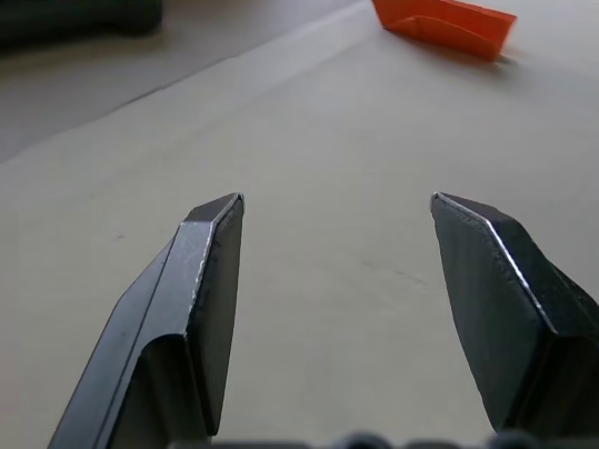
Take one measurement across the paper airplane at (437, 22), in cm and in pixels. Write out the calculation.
Physical size ≈ 12.0 cm
Edge pixels: (373, 5), (506, 40)
Size in pixels = √((506 - 373)² + (40 - 5)²) = 138 px
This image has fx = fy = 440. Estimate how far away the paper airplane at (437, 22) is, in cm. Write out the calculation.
Depth = focal length · physical size / size in pixels = 440 · 12.0 / 138 = 38.3 cm
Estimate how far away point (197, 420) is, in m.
0.067
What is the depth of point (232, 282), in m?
0.082
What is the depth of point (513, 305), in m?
0.065
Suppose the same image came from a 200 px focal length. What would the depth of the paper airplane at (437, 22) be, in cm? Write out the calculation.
Depth = focal length · physical size / size in pixels = 200 · 12.0 / 138 = 17.4 cm
